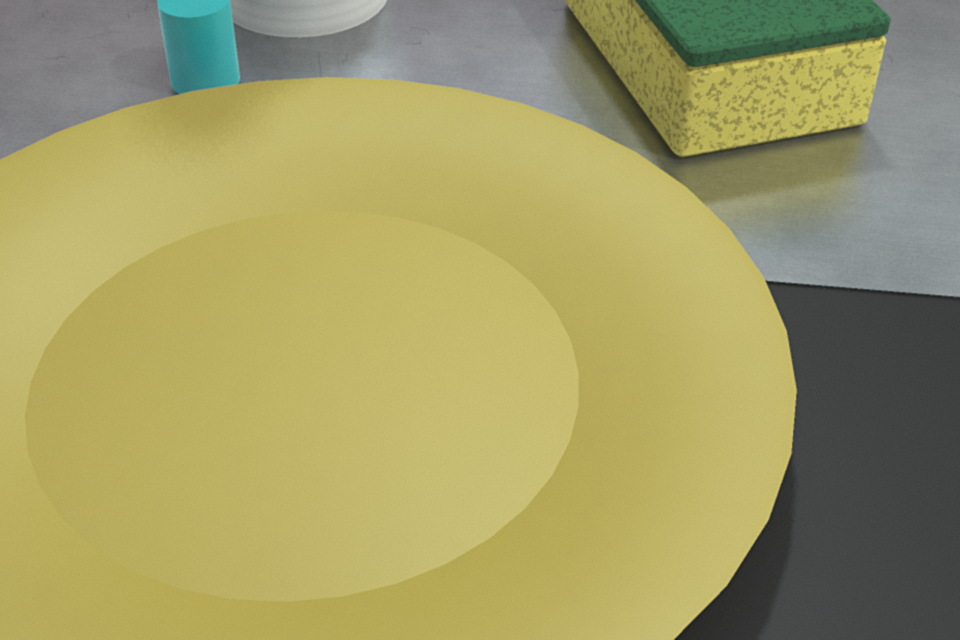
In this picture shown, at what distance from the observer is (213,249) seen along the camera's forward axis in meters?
0.370

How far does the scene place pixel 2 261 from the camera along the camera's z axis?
1.163ft

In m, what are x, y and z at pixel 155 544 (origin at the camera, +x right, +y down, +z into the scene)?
(-0.070, 0.049, 0.295)

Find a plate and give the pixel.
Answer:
[373,375]

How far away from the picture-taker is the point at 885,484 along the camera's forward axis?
316 millimetres

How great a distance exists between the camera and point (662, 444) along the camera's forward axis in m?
0.308

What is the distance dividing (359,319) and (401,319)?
11 millimetres

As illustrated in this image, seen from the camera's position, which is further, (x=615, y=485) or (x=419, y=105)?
(x=419, y=105)

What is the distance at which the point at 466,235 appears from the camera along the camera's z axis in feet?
1.230

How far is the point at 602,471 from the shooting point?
0.306m

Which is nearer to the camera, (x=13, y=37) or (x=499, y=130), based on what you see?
(x=499, y=130)

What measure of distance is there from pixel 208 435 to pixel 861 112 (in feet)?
0.743

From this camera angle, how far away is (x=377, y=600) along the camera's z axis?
0.282 meters

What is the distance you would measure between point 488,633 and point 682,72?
0.190 meters

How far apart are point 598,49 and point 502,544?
218mm

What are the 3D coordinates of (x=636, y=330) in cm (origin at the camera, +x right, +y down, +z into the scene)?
(3.9, 0.3, 33.9)

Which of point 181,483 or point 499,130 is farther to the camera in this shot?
point 499,130

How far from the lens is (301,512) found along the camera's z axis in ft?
0.990
